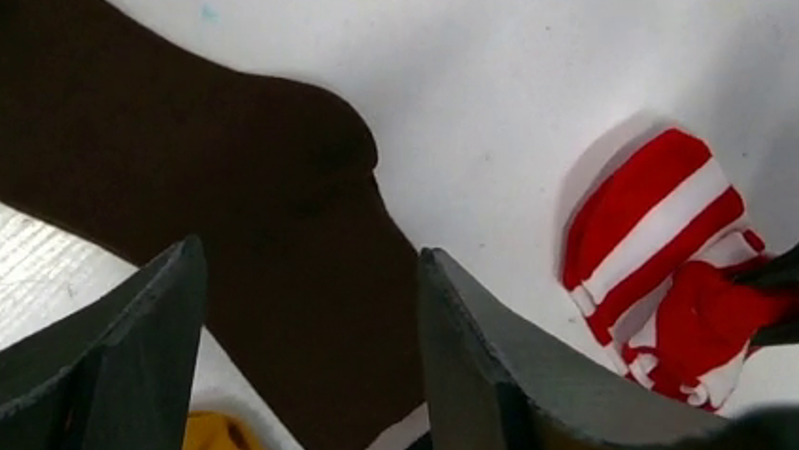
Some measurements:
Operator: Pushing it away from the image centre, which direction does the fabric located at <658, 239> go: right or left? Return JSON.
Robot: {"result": "right"}
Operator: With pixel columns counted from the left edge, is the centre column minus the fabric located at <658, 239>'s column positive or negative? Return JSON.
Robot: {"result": "negative"}
